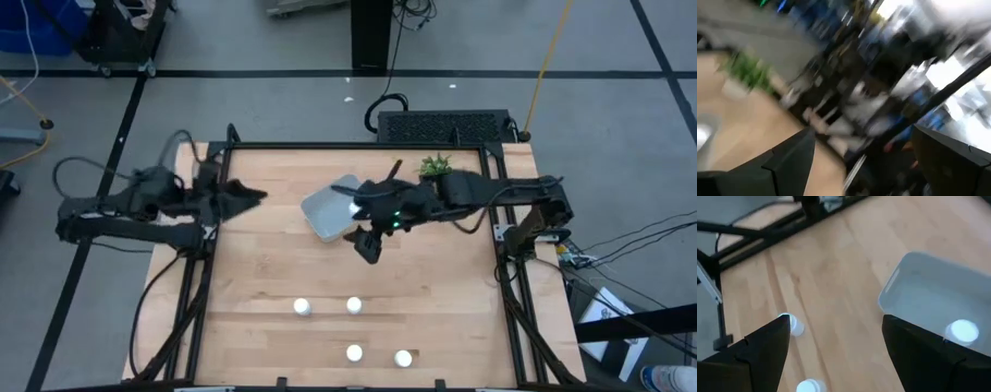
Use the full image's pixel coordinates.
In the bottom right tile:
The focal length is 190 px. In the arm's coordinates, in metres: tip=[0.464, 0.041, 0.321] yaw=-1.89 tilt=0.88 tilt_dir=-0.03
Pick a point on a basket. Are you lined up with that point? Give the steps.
Basket: pixel (935, 294)
Going straight down, the gripper lands at: (875, 368)
Error right in the image: about 0.143 m
Error up in the image: about 0.142 m
Image right, in the arm's axes = (cos(yaw), sin(yaw)) = (cos(-1.89), sin(-1.89)) = (-0.314, -0.949)
Image up, in the arm's axes = (-sin(yaw), cos(yaw)) = (0.949, -0.314)
Move = error right * image right + error up * image up = 0.143 * (-0.314, -0.949) + 0.142 * (0.949, -0.314) = (0.090, -0.180) m
New position = tip + move = (0.464, 0.041) + (0.090, -0.180) = (0.554, -0.139) m
Length of the move = sqrt(0.090^2 + (-0.180)^2) = 0.201 m
Lined up (within 0.02 m)? 0.201 >= 0.02, so no
